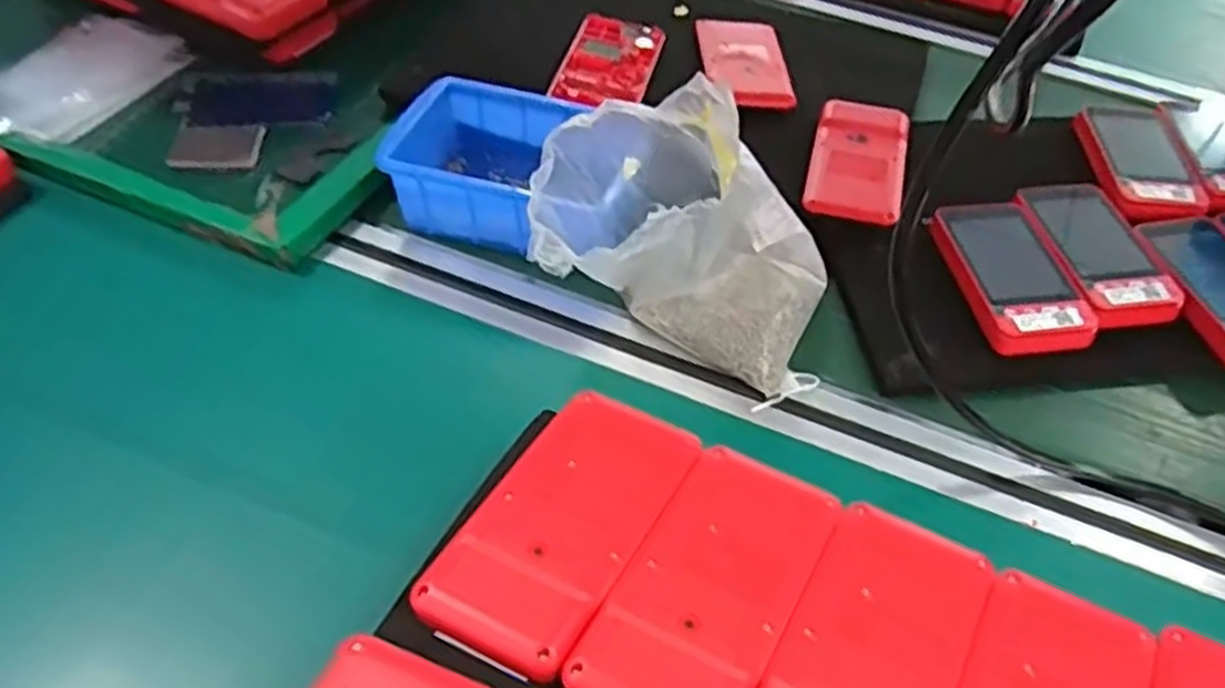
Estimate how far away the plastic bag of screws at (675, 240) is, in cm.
46.6
